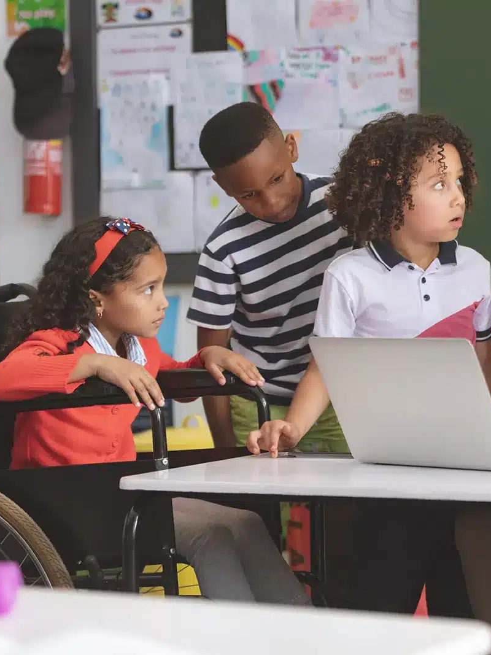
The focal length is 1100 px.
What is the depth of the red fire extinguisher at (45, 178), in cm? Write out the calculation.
Endpoints: (42, 140), (42, 215)
True span ~ 25.0 cm
Span in pixels = 215 - 140 = 75 px
Distance = focal length * true span / span in pixels = 1100 * 25.0 / 75 = 366.7 cm
